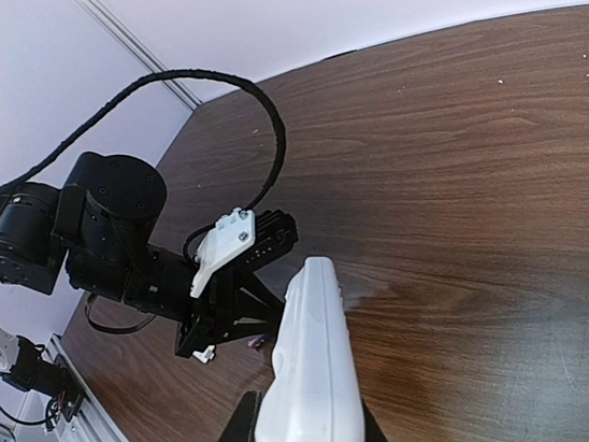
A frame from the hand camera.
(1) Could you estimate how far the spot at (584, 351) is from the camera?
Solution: 18.2 cm
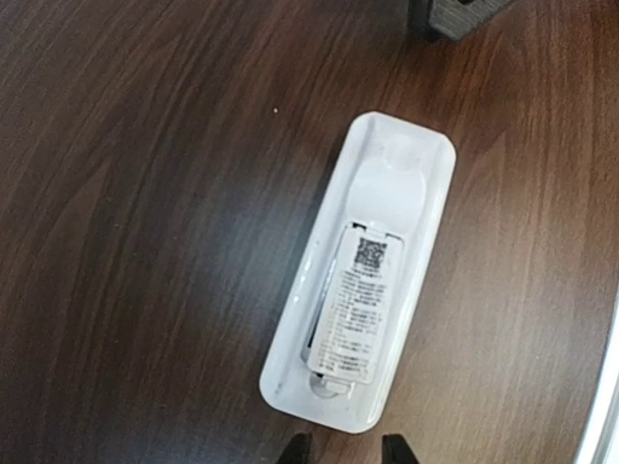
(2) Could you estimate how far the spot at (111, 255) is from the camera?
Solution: 18.0 cm
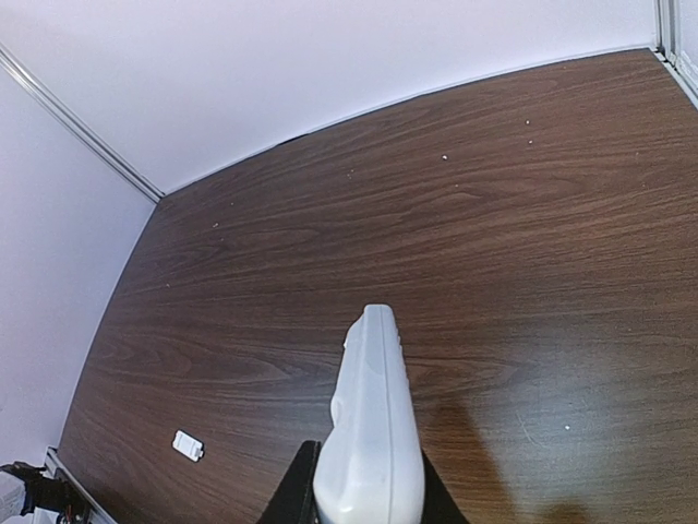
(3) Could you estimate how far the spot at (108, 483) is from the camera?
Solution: 41.6 cm
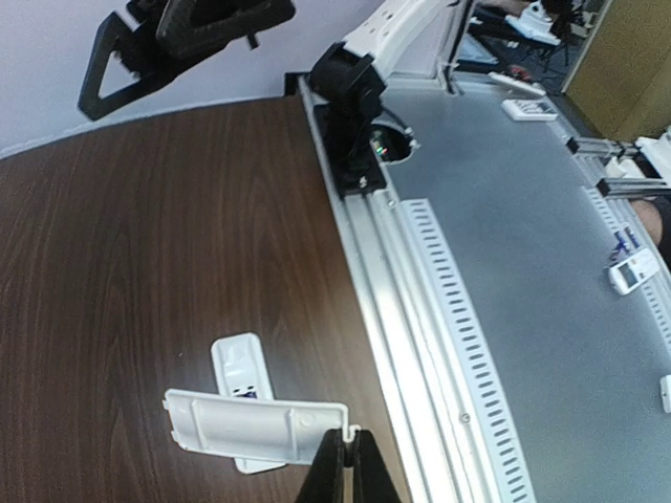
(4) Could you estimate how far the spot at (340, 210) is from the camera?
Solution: 44.2 cm
